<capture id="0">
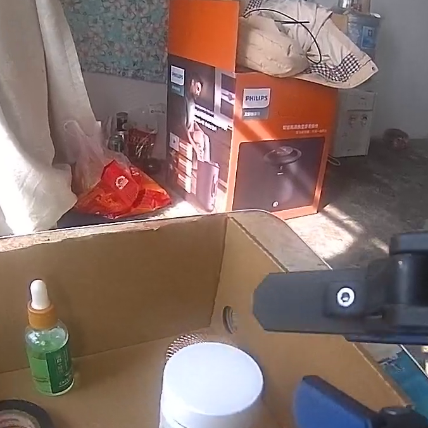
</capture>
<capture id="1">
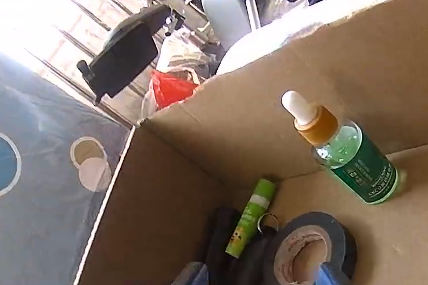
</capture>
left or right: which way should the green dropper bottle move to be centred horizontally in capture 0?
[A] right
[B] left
A
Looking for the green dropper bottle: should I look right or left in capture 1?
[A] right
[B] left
A
